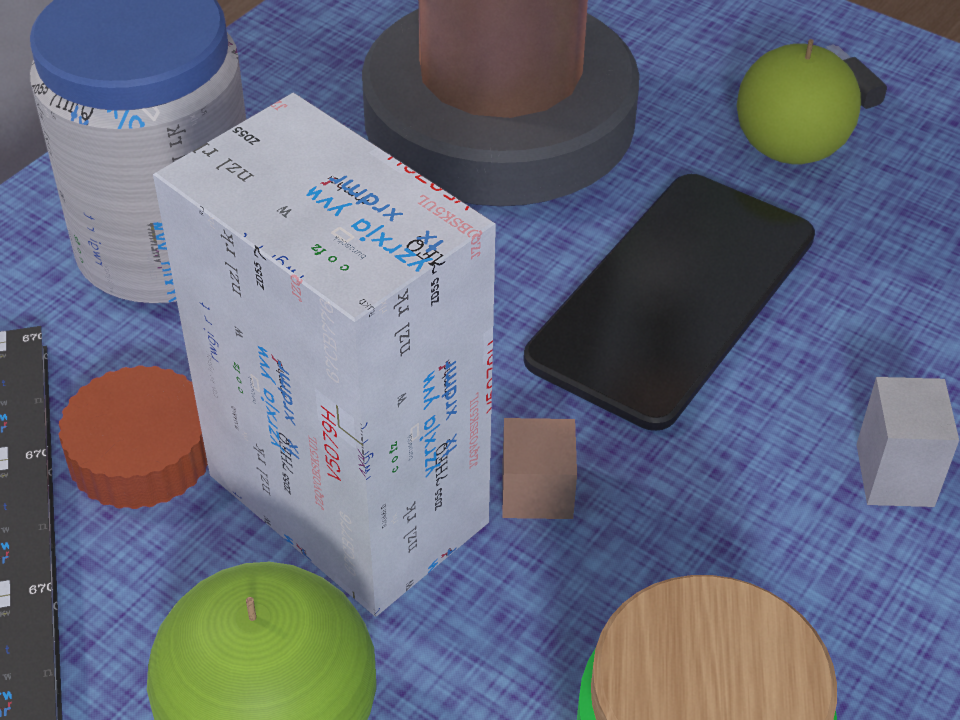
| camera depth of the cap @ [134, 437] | 62.9 centimetres |
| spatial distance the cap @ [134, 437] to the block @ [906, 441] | 30.9 centimetres |
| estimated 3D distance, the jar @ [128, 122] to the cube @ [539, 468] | 21.8 centimetres |
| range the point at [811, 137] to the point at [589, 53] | 12.2 centimetres |
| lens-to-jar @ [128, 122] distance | 62.8 centimetres |
